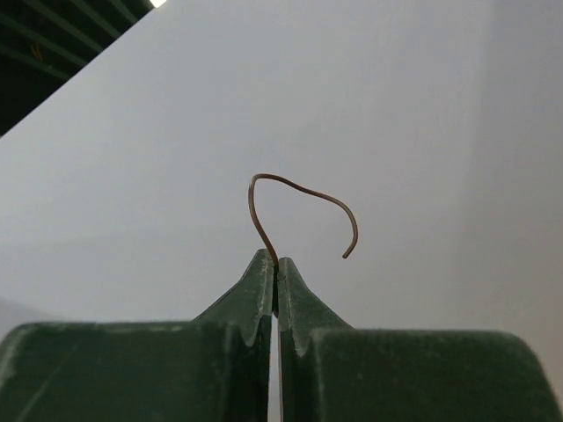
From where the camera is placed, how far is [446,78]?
1.779 ft

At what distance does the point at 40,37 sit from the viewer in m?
2.040

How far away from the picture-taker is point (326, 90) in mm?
542

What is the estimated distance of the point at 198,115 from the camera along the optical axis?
0.544 meters

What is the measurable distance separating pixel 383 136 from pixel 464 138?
11.8 centimetres

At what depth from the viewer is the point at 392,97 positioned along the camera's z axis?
1.788ft

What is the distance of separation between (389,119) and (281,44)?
0.608 feet

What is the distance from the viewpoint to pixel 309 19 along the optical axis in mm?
528

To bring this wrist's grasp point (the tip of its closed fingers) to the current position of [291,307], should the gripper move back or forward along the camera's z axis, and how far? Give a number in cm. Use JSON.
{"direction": "back", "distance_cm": 5.8}

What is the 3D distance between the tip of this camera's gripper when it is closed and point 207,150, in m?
0.428

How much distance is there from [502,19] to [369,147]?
25.3 cm

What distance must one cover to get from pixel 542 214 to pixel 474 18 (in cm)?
30.2

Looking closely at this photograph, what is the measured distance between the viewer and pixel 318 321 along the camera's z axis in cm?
8.4

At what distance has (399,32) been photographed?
1.744ft

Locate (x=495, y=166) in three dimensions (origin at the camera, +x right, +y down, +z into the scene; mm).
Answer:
(316, -66, 560)

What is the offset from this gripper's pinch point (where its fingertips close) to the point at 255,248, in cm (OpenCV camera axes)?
(-3.7, 3.6, 41.9)

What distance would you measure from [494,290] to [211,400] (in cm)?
65.0

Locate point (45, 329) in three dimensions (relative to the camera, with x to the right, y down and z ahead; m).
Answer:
(-0.021, 0.011, 0.033)

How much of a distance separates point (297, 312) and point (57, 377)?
6.2 centimetres

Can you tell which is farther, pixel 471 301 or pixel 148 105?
pixel 471 301

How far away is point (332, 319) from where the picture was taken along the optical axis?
8.6 centimetres

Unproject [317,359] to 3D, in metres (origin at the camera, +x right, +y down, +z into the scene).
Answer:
(0.004, 0.015, 0.038)

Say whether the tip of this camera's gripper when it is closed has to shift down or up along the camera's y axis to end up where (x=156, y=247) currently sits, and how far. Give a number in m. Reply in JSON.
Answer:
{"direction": "down", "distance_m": 0.034}

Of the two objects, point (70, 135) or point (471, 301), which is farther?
point (471, 301)
